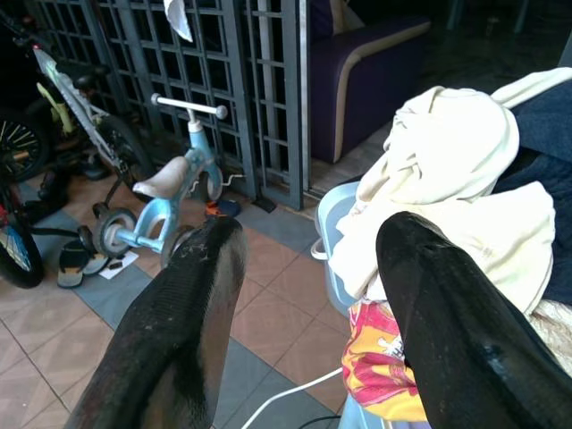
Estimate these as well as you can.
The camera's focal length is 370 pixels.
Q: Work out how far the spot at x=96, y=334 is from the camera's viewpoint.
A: around 1055 mm
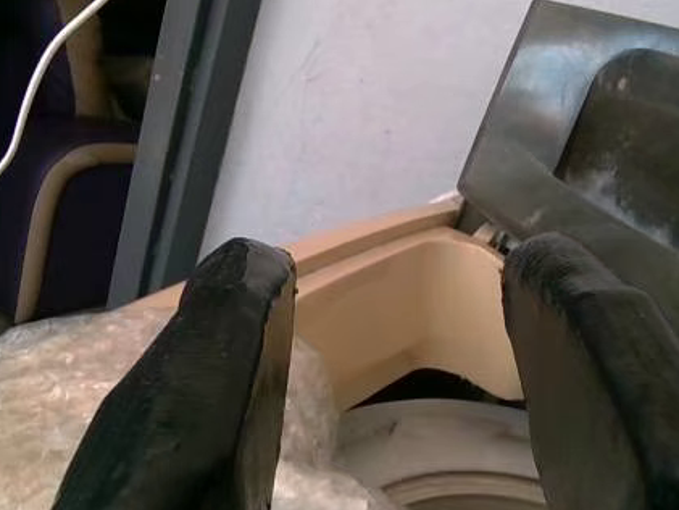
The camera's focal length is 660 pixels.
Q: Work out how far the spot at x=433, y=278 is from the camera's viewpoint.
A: around 401 mm
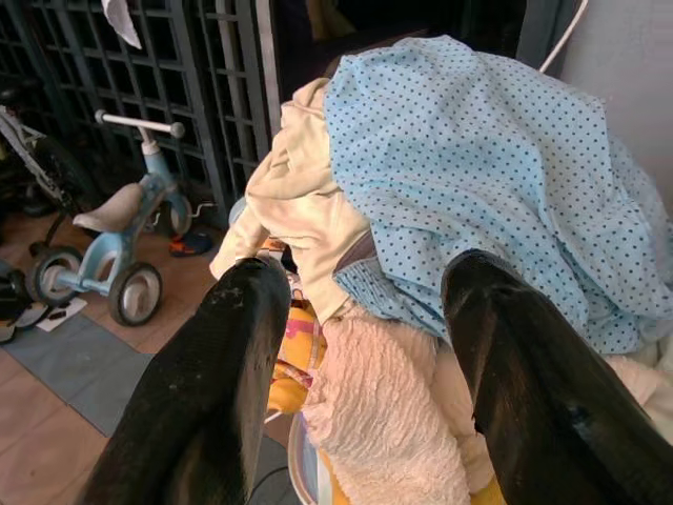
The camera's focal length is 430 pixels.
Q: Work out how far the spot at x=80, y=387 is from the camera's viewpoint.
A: around 1064 mm
